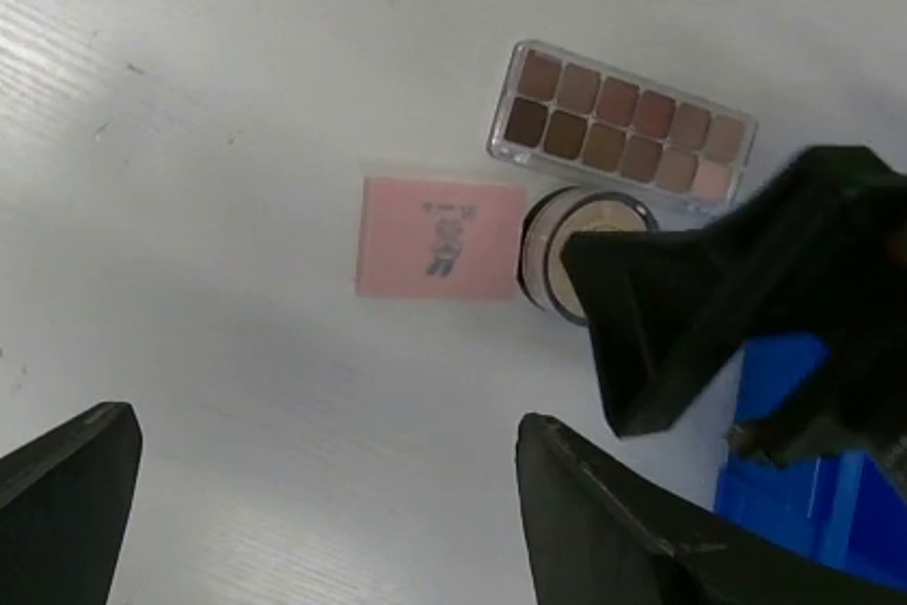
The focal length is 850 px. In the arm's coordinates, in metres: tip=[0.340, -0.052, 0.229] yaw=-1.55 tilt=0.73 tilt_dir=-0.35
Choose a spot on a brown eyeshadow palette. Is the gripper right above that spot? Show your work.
Brown eyeshadow palette: pixel (579, 119)
Going straight down, the gripper lands at: (183, 265)
Gap right in the picture ~ 0.176 m
Gap up in the picture ~ 0.061 m
Picture right, in the arm's axes = (cos(yaw), sin(yaw)) = (cos(-1.55), sin(-1.55)) = (0.021, -1.000)
Picture up, in the arm's axes = (-sin(yaw), cos(yaw)) = (1.000, 0.021)
Move = gap right * picture right + gap up * picture up = 0.176 * (0.021, -1.000) + 0.061 * (1.000, 0.021) = (0.065, -0.175) m
New position = tip + move = (0.340, -0.052) + (0.065, -0.175) = (0.405, -0.227) m
Distance to move = sqrt(0.065**2 + (-0.175)**2) = 0.187 m
Lined up (within 0.02 m)? 0.187 >= 0.02, so no
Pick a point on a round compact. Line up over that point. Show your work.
Round compact: pixel (575, 210)
Going straight down, the gripper lands at: (183, 265)
Gap right in the picture ~ 0.166 m
Gap up in the picture ~ 0.023 m
Picture right, in the arm's axes = (cos(yaw), sin(yaw)) = (cos(-1.55), sin(-1.55)) = (0.021, -1.000)
Picture up, in the arm's axes = (-sin(yaw), cos(yaw)) = (1.000, 0.021)
Move = gap right * picture right + gap up * picture up = 0.166 * (0.021, -1.000) + 0.023 * (1.000, 0.021) = (0.026, -0.166) m
New position = tip + move = (0.340, -0.052) + (0.026, -0.166) = (0.366, -0.218) m
Distance to move = sqrt(0.026**2 + (-0.166)**2) = 0.168 m
Lined up already (within 0.02 m)? 0.168 >= 0.02, so no
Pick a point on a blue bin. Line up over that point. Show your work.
Blue bin: pixel (834, 508)
Going straight down, the gripper lands at: (183, 265)
Gap right in the picture ~ 0.277 m
Gap up in the picture ~ -0.108 m
Picture right, in the arm's axes = (cos(yaw), sin(yaw)) = (cos(-1.55), sin(-1.55)) = (0.021, -1.000)
Picture up, in the arm's axes = (-sin(yaw), cos(yaw)) = (1.000, 0.021)
Move = gap right * picture right + gap up * picture up = 0.277 * (0.021, -1.000) + (-0.108) * (1.000, 0.021) = (-0.102, -0.279) m
New position = tip + move = (0.340, -0.052) + (-0.102, -0.279) = (0.238, -0.331) m
Distance to move = sqrt((-0.102)**2 + (-0.279)**2) = 0.297 m
Lined up already (within 0.02 m)? 0.297 >= 0.02, so no
